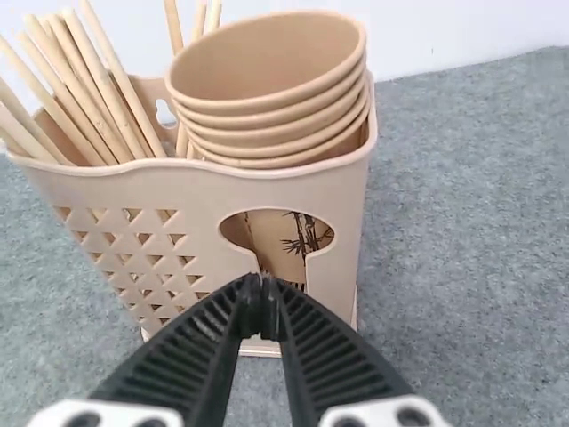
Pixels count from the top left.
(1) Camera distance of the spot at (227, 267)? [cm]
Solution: 18.9 centimetres, roughly.
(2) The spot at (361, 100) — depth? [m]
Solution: Roughly 0.138 metres from the viewpoint.
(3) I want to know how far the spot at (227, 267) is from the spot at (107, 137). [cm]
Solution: Best guess: 8.1 centimetres.
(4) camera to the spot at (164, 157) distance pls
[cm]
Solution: Approximately 20.3 centimetres.
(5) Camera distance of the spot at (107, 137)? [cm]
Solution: Around 18.4 centimetres.
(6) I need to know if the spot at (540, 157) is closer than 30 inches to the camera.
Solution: yes
